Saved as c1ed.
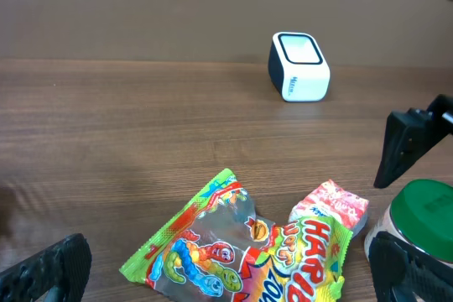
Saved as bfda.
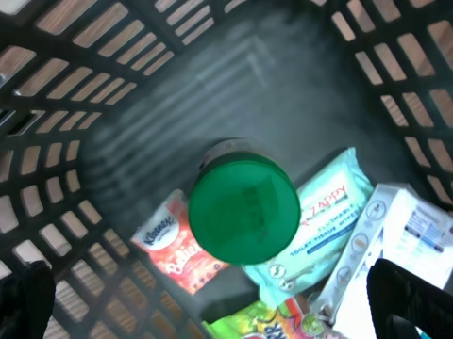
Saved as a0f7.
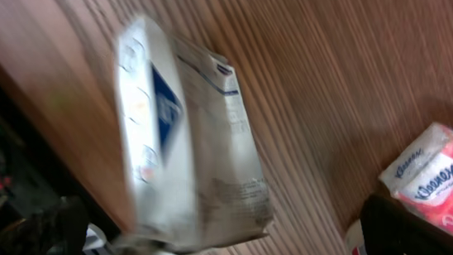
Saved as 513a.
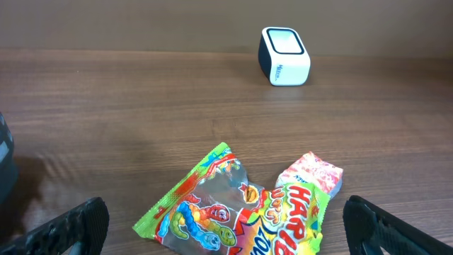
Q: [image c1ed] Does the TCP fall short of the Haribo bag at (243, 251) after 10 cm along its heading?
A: no
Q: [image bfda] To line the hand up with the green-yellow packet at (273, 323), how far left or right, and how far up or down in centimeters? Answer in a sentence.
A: Slide 5.1 cm right and 15.8 cm down.
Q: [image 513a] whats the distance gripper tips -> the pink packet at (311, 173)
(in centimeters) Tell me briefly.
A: Roughly 20.8 cm.
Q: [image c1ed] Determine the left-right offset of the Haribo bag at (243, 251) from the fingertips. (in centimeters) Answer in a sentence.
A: I'd say 0.9 cm right.
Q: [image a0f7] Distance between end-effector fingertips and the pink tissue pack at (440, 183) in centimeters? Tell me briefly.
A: Roughly 15.3 cm.
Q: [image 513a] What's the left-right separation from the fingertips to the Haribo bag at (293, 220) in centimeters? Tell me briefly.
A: Estimate: 5.9 cm right.
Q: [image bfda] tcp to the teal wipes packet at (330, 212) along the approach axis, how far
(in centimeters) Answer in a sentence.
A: I'd say 12.9 cm.
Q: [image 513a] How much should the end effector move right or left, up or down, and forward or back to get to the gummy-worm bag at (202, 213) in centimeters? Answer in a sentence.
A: I'd say 2.2 cm left, 8.8 cm down and 8.2 cm forward.
